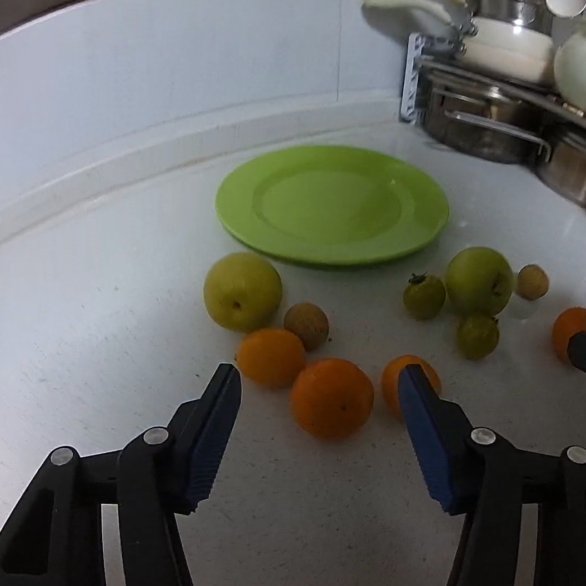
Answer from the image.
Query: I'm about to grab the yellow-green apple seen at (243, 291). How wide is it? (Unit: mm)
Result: ~48 millimetres
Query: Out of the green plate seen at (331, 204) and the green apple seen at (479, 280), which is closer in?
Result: the green apple
